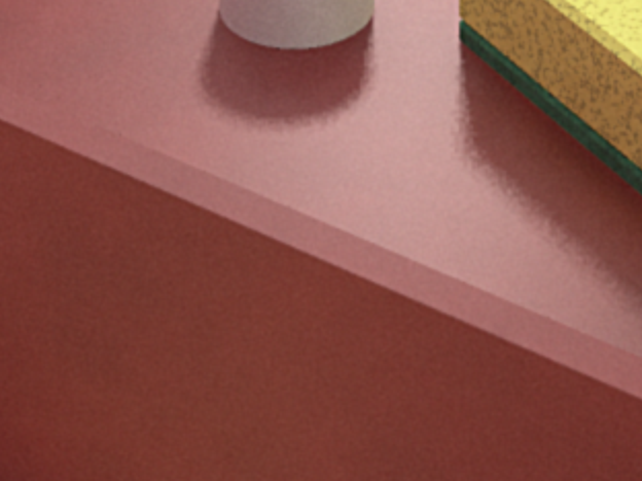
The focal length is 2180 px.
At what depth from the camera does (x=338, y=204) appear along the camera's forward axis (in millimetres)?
493

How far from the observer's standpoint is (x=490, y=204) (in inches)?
19.35

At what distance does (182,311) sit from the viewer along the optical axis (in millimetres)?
319

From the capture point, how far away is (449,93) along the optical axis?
52.6cm

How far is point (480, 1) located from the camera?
1.724 feet

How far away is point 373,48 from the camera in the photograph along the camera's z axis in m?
0.542
